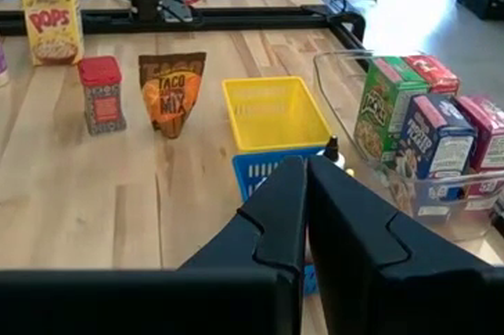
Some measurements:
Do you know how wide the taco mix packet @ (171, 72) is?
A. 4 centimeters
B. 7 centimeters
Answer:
B.
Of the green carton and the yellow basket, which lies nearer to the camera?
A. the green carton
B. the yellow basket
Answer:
A.
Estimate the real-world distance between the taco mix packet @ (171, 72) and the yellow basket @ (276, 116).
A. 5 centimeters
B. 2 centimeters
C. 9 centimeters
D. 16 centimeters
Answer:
D.
